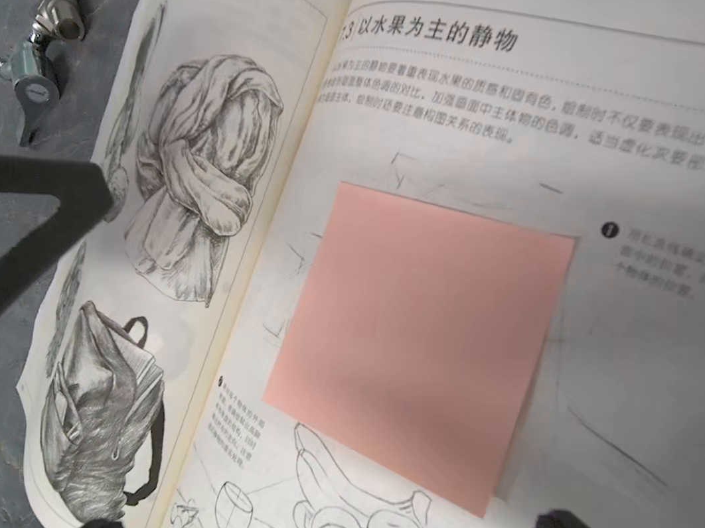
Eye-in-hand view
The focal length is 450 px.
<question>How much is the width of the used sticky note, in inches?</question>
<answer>3.4 inches</answer>
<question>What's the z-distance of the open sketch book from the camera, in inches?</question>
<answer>4.8 inches</answer>
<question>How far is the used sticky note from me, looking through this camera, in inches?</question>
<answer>6.0 inches</answer>
